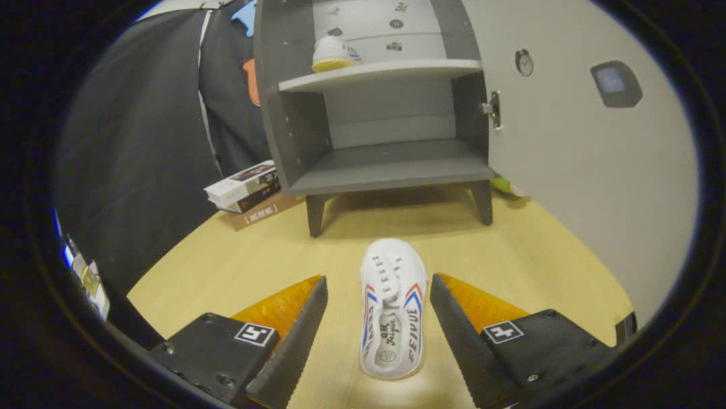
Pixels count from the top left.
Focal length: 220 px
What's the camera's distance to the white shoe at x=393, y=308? 192mm
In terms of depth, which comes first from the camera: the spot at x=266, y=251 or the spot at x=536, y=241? The spot at x=536, y=241
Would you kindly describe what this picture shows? A gripper with orange and black fingers is positioned around a white shoe on a light wooden surface, in front of a small grey cabinet with its door open and another white shoe on its shelf.
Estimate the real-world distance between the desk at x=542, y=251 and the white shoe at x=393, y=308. 258mm
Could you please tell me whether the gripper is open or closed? The gripper is open.
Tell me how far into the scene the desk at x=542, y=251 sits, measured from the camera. 244mm
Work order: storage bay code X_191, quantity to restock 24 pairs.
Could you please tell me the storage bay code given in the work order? X_191
